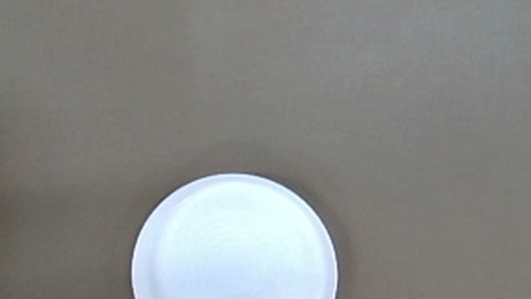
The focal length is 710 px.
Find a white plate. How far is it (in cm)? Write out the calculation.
Position in the image: (231, 250)
Edge pixels: (132, 275), (335, 275)
Size in the image = 335 − 132 = 203 px
Physical size ≈ 18.1 cm
Depth = focal length × physical size / size in the image = 710 × 18.1 / 203 = 63.3 cm
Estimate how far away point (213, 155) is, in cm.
63.9
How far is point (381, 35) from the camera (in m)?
0.624
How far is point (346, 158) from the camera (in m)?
0.637
